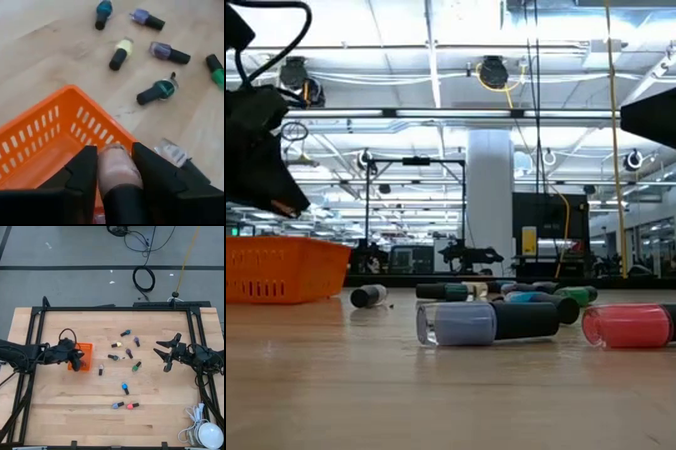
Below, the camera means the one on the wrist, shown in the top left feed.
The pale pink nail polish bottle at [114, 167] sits 2.5 centimetres from the gripper's fingertips.
